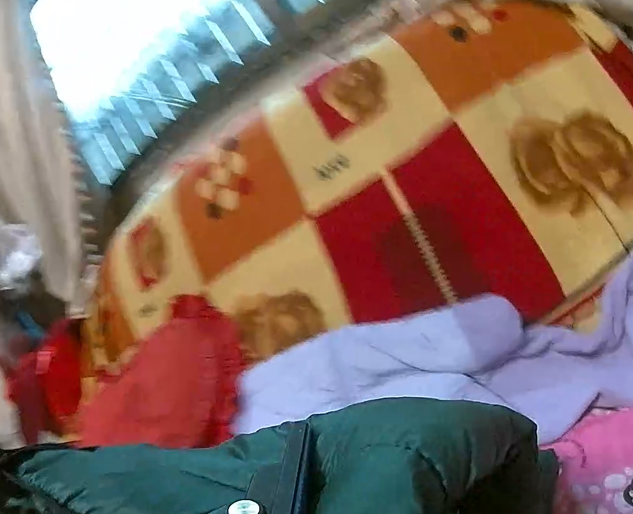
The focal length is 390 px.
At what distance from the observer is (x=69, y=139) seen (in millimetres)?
945

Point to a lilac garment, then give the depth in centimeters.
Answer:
[394, 350], 45.8 centimeters

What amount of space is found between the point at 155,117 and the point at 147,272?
777mm

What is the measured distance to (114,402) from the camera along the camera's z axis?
0.629 m

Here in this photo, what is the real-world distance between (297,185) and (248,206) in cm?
10.0

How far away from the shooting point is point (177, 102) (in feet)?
4.080

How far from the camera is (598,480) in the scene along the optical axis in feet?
0.682

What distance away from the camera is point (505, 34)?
45.9 cm

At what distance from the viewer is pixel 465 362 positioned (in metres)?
0.408

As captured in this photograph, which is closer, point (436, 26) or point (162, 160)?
point (436, 26)

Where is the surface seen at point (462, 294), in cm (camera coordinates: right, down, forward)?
(18.3, 4.3, 46.3)

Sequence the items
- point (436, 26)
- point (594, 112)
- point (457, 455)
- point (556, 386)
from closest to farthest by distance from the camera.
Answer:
1. point (457, 455)
2. point (556, 386)
3. point (594, 112)
4. point (436, 26)

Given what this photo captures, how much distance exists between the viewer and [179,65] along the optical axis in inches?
47.77

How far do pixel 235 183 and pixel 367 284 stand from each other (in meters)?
0.305

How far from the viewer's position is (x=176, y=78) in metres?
1.226

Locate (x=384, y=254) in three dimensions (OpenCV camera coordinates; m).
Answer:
(0.093, -0.004, 0.528)

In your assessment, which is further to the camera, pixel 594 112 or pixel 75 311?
pixel 75 311

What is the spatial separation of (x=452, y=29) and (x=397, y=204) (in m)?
0.306
